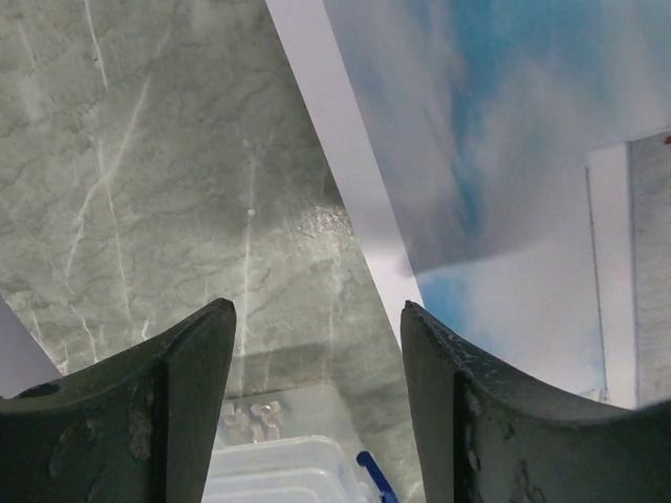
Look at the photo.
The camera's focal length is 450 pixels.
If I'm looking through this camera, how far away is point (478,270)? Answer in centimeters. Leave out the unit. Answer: 16.2
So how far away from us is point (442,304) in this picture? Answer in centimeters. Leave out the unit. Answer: 17.2
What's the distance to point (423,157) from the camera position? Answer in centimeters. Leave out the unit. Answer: 14.4
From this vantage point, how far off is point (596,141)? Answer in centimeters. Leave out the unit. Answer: 13.6
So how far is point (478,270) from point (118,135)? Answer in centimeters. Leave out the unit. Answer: 13.3
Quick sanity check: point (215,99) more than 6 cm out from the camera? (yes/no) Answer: yes
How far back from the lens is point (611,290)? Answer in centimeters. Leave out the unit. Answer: 16.2
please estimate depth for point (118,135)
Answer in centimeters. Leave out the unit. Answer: 15.2
